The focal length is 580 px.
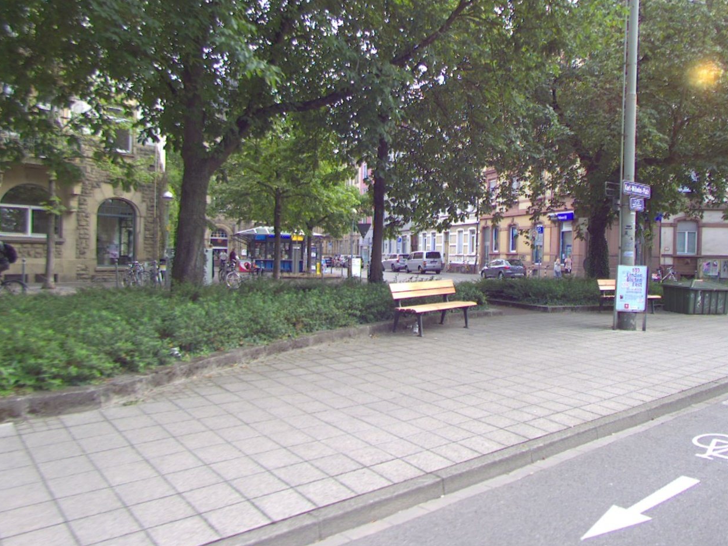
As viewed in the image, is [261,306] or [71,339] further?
[261,306]

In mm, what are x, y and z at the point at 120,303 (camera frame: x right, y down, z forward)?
(-3017, 362, 7314)

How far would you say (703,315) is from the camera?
14.0 metres

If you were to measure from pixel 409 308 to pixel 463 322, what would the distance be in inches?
69.0

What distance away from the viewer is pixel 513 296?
16151mm

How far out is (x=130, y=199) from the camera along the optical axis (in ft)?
83.1

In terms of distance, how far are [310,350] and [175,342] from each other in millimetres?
1893

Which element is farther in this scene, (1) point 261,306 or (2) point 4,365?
(1) point 261,306

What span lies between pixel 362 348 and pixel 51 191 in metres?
16.5

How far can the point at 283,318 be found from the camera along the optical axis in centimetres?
796

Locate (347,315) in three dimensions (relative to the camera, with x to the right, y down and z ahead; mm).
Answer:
(-265, 642, 9230)

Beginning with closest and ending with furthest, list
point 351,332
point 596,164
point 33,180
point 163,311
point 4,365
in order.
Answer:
point 4,365 < point 163,311 < point 351,332 < point 596,164 < point 33,180

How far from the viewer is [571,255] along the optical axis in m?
33.9

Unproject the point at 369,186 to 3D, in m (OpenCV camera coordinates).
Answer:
(0.17, -2.28, 15.85)

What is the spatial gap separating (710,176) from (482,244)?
32015 millimetres

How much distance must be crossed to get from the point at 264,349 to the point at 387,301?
3753mm

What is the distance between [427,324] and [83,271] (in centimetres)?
1832

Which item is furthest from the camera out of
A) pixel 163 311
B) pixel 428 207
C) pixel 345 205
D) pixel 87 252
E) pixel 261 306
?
pixel 345 205

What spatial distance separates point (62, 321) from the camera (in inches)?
225

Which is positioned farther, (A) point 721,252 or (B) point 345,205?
(A) point 721,252

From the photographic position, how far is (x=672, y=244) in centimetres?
3478

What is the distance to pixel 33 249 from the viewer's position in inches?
891

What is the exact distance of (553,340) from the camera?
30.6 ft
